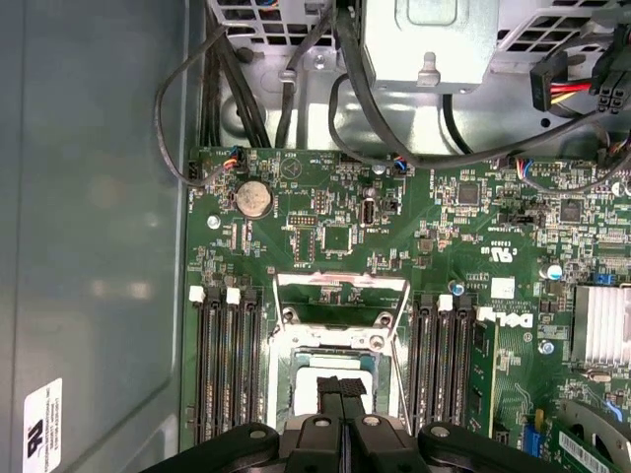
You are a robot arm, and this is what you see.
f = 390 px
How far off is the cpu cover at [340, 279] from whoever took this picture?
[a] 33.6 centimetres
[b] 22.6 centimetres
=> [b]
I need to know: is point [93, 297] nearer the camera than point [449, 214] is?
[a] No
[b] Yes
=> [b]
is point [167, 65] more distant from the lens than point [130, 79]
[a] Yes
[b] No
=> [a]
